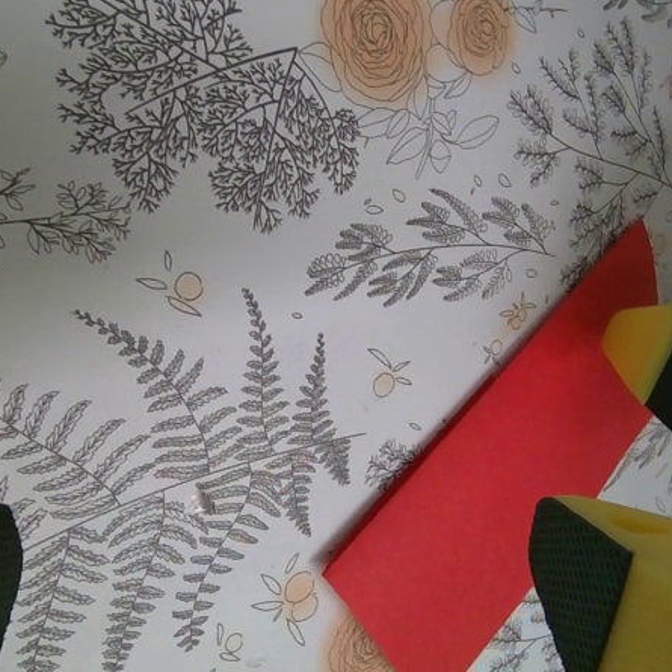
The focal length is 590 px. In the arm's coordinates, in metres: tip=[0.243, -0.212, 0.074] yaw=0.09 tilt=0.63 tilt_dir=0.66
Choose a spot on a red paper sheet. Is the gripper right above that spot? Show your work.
Red paper sheet: pixel (432, 574)
Spot straight below the gripper: (143, 424)
Error right in the image ≈ 0.100 m
Error up in the image ≈ -0.072 m
Image right, in the arm's axes = (cos(yaw), sin(yaw)) = (cos(0.09), sin(0.09)) = (0.996, 0.090)
Image up, in the arm's axes = (-sin(yaw), cos(yaw)) = (-0.090, 0.996)
Move = error right × image right + error up × image up = 0.100 × (0.996, 0.090) + (-0.072) × (-0.090, 0.996) = (0.106, -0.063) m
New position = tip + move = (0.243, -0.212) + (0.106, -0.063) = (0.349, -0.275) m
Length of the move = √(0.106² + (-0.063)²) = 0.123 m
Lined up (within 0.02 m)? 0.123 ≥ 0.02, so no
